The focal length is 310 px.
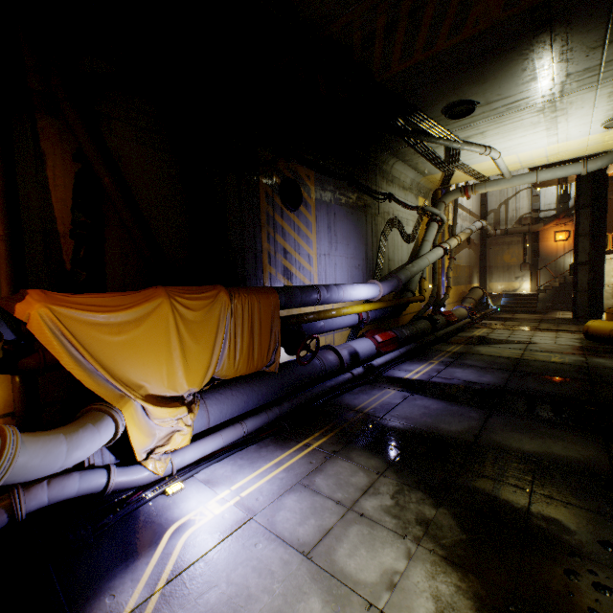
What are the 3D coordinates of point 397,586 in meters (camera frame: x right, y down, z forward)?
(0.74, 2.27, 2.48)

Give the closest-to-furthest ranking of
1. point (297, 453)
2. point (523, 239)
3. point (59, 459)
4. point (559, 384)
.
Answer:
point (59, 459)
point (297, 453)
point (559, 384)
point (523, 239)

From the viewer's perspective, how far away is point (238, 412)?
17.2 feet

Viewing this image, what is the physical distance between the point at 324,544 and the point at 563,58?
10135mm

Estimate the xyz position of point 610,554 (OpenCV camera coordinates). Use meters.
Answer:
(2.68, 2.19, 2.71)

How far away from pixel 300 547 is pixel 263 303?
12.1ft

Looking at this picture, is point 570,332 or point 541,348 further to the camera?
point 570,332

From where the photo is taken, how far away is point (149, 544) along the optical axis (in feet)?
9.78

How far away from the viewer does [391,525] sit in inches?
122

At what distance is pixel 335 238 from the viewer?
953 centimetres

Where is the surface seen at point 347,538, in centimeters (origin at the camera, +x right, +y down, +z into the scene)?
(39, 225, 296)

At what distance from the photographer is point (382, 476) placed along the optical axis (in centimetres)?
389

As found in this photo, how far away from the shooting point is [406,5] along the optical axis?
5246 millimetres

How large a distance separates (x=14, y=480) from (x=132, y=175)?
14.7 ft

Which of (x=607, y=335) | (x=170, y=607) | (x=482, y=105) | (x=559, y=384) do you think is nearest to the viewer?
(x=170, y=607)

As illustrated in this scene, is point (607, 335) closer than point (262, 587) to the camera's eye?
No

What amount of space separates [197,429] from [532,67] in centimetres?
1018

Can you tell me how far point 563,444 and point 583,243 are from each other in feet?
56.3

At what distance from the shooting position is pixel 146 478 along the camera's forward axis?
3684 mm

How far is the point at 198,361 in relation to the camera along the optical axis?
15.1 feet

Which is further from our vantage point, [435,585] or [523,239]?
[523,239]

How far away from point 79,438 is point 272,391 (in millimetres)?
3375

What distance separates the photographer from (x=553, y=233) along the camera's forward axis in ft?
73.2
